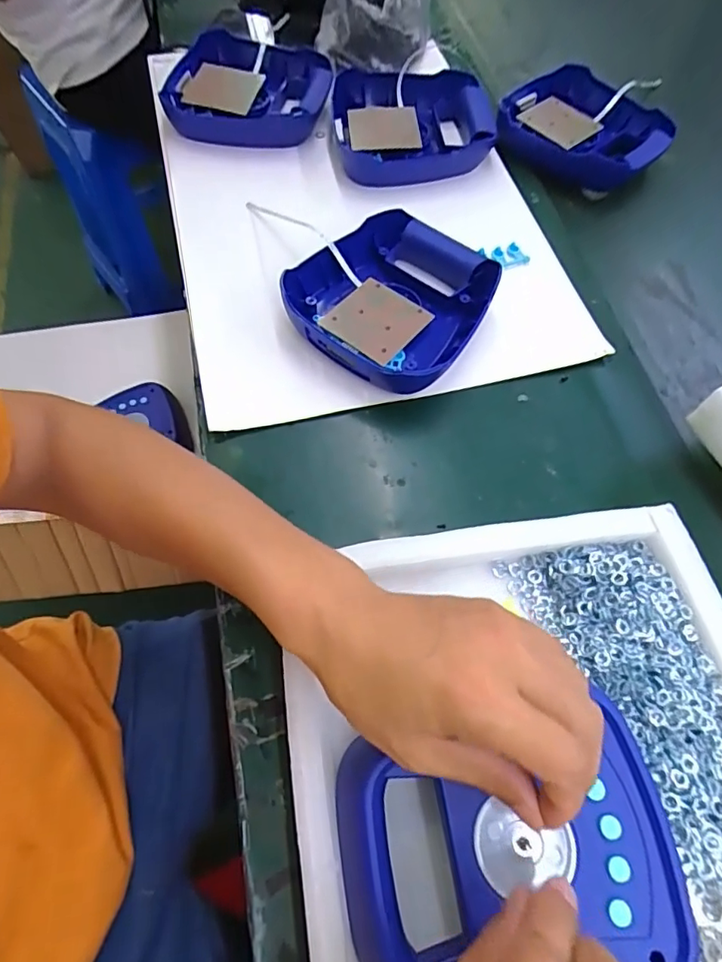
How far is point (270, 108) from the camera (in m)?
0.628
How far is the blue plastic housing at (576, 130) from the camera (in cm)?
63.8
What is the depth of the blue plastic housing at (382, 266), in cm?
49.9
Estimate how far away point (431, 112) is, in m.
0.614
